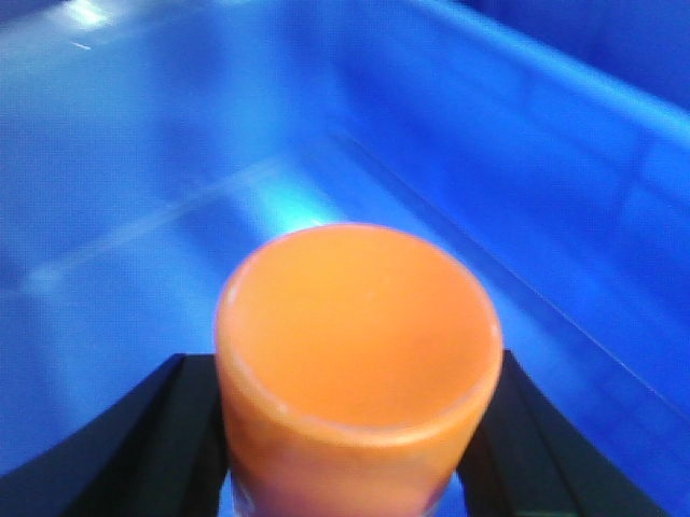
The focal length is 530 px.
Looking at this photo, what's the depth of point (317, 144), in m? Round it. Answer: 0.46 meters.
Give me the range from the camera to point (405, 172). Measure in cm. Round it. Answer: 41 centimeters.
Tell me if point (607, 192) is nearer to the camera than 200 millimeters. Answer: No.
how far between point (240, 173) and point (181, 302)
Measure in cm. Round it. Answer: 12 centimeters.
